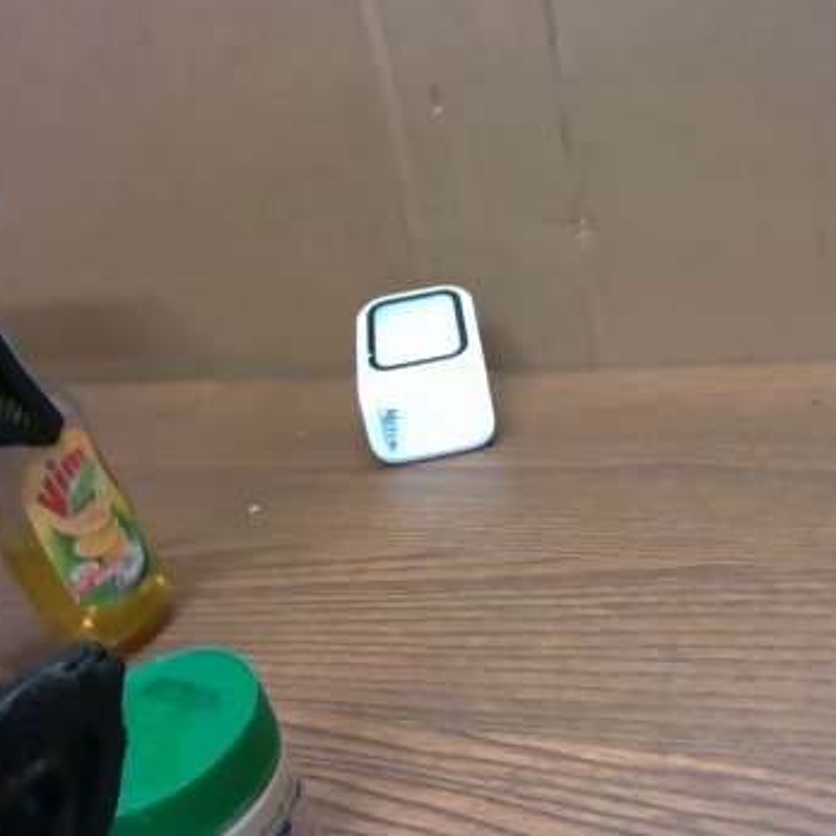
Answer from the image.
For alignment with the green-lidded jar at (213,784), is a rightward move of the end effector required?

No

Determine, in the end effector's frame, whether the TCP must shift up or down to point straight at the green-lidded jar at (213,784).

down

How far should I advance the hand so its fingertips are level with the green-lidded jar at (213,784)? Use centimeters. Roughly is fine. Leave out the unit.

9

